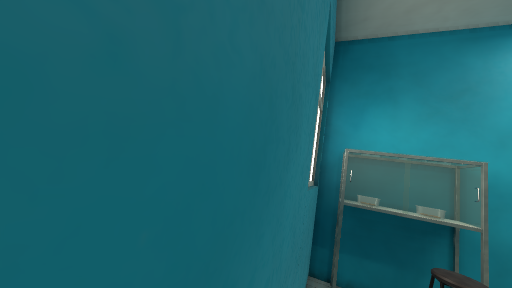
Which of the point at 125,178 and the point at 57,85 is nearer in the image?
the point at 57,85

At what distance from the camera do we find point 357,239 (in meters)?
1.723

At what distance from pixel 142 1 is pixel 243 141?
143mm

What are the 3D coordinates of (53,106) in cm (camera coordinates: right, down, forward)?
(-7.2, -1.3, 6.7)

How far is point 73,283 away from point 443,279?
1764 millimetres

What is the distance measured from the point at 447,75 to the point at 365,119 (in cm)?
76.9

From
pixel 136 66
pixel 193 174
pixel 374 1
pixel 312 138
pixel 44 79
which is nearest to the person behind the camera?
pixel 44 79

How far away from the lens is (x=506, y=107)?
1528 millimetres

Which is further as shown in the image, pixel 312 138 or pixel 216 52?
pixel 312 138

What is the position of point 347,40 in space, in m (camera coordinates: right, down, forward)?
(1.024, -1.158, 2.097)

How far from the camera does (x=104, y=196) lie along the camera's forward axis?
0.085 metres

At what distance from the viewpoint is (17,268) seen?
6.3 cm

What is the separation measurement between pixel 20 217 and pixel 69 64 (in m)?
0.055

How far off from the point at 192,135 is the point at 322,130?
75.46 inches

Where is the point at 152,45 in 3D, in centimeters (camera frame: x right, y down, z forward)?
(-5.5, -5.2, 9.9)

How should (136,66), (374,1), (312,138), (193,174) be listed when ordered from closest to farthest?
(136,66) < (193,174) < (312,138) < (374,1)

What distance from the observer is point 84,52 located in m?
0.073

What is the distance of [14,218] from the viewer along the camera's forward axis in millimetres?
61

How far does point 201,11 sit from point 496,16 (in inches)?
105.93

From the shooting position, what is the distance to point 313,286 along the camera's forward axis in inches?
64.79

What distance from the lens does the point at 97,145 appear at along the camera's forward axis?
0.081 m

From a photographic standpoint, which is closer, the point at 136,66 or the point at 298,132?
the point at 136,66

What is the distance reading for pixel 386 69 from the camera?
6.234 feet
